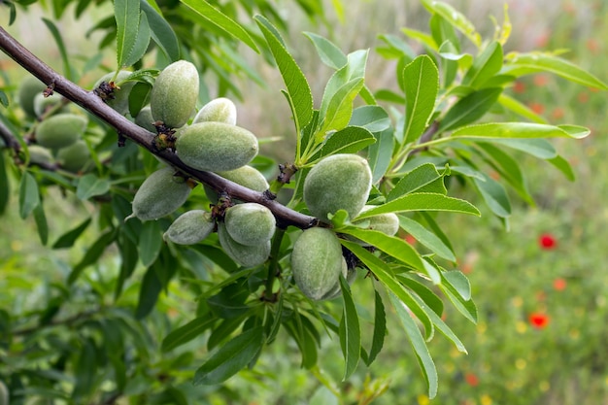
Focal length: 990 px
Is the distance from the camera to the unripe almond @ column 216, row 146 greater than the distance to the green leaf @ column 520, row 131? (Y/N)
N
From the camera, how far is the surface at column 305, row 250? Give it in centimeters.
Estimated at 39.9 cm.
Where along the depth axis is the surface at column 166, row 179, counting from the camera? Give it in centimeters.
I'd say 42.5 cm.
